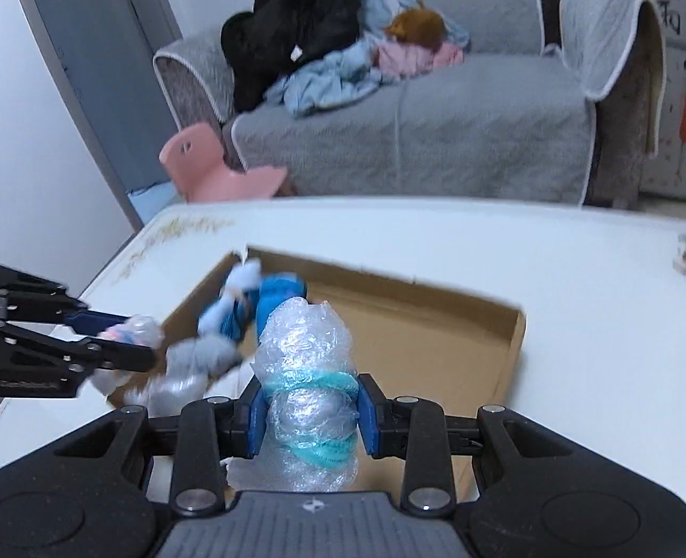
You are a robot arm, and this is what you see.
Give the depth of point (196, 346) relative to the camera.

It's roughly 34cm from the lens.

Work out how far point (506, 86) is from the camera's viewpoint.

Looks like 95cm.

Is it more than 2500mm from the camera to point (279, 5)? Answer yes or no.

No.

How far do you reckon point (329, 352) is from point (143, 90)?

approx 200cm

